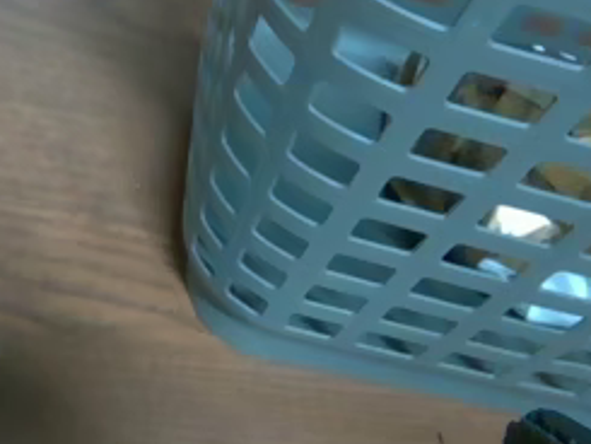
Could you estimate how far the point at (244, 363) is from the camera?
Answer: It's 36.6 cm away.
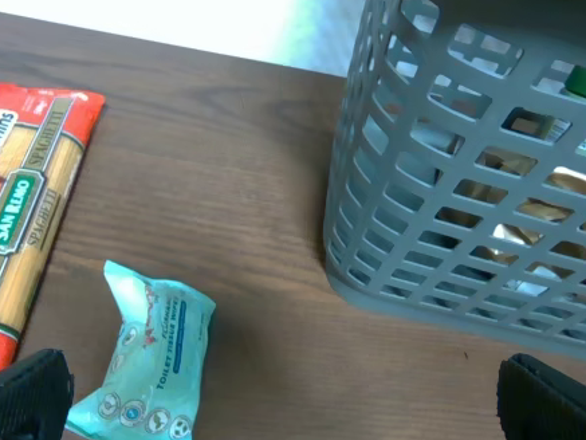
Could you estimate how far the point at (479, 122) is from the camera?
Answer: It's 19.0 cm away.
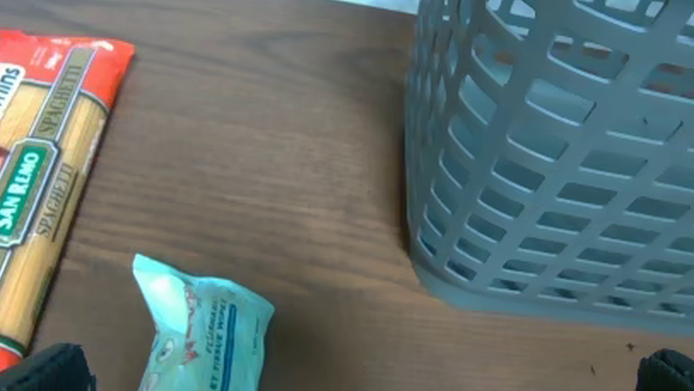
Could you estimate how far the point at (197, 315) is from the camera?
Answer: It's 27.4 cm away.
